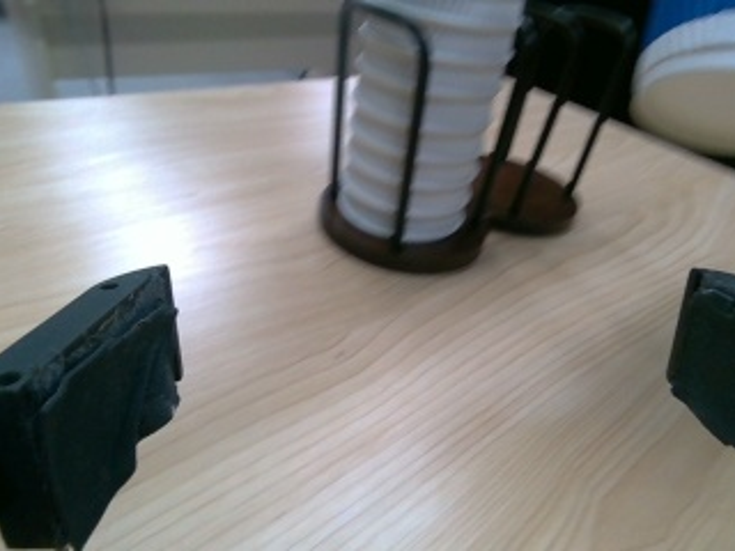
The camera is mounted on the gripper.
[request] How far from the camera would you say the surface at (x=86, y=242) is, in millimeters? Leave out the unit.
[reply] 265
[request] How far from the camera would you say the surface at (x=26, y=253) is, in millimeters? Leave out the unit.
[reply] 251
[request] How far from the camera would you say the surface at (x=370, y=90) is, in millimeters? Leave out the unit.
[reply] 254
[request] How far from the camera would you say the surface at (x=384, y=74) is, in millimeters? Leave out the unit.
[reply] 243
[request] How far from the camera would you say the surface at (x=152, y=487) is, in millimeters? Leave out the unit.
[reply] 166
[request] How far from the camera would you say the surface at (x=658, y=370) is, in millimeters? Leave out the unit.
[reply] 247
